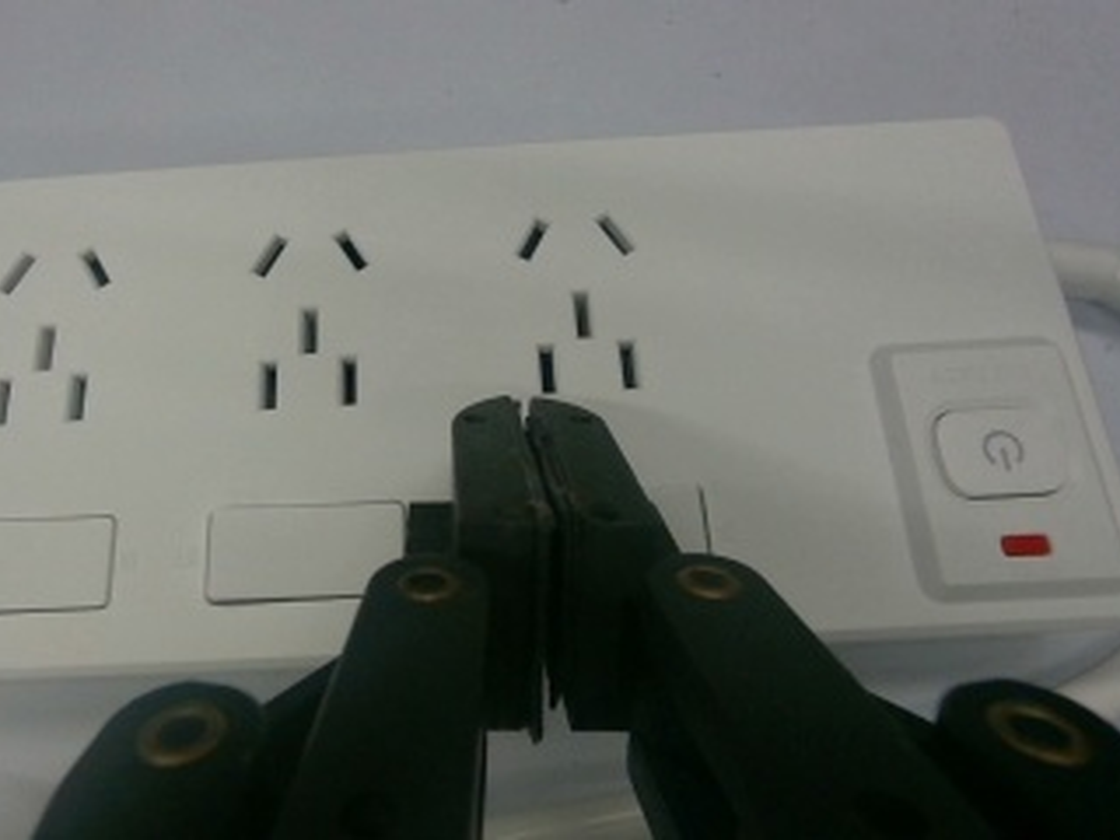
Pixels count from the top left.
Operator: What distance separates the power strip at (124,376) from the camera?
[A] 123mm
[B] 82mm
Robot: A
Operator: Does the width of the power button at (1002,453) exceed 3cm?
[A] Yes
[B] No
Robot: B
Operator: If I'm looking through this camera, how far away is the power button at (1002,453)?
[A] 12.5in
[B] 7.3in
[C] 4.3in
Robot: C
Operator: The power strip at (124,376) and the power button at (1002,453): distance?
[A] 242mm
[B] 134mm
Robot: B
